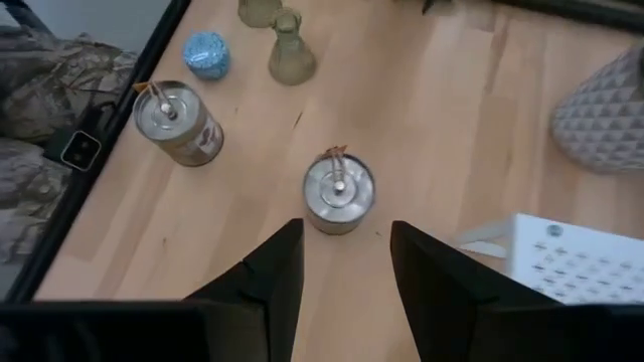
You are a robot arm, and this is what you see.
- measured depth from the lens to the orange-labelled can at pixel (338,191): 33.0 centimeters
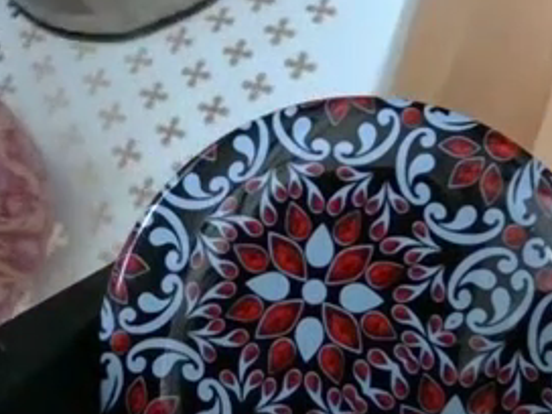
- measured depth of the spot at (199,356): 7.2 centimeters
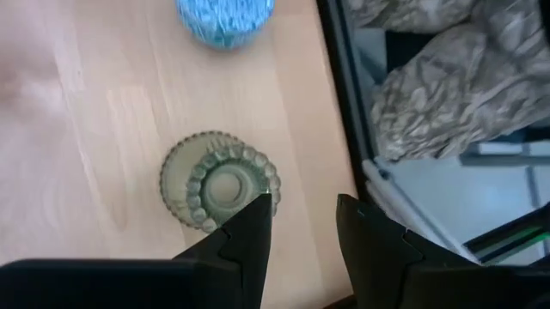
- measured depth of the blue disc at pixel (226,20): 17.1 centimeters
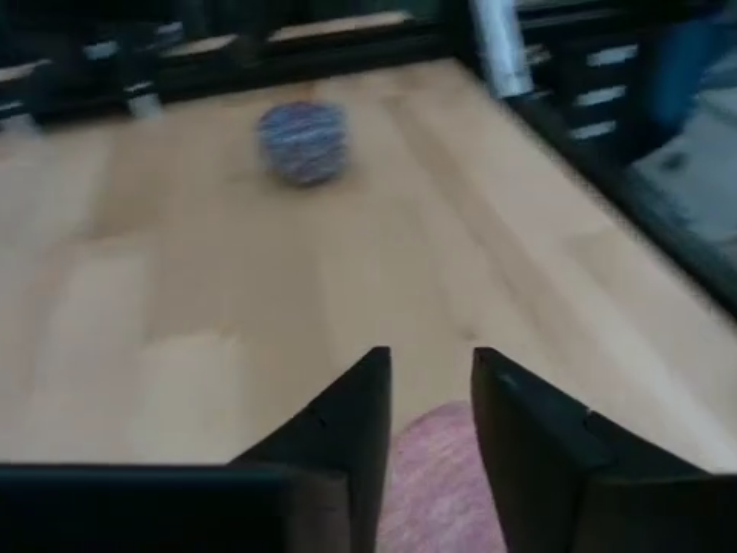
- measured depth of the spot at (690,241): 27.9 centimeters
